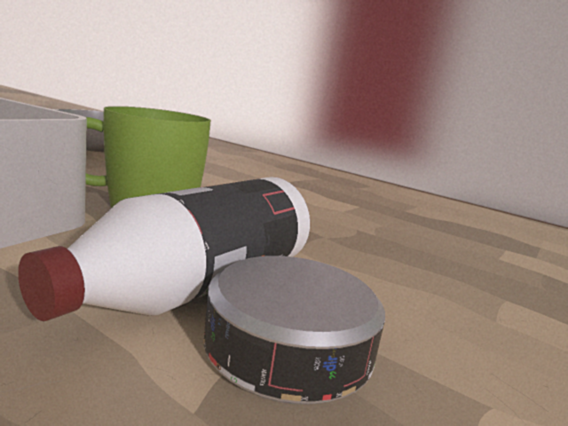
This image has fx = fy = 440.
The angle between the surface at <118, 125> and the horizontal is 89 deg.
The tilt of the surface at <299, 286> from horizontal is 0 deg.
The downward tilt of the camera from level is 16 deg.
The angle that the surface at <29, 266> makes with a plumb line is 0 deg.
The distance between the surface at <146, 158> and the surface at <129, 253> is 175 mm.
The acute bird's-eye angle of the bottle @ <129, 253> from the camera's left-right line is 55 deg.
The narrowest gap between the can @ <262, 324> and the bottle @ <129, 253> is 5 mm.
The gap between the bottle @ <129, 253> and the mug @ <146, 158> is 70 mm.
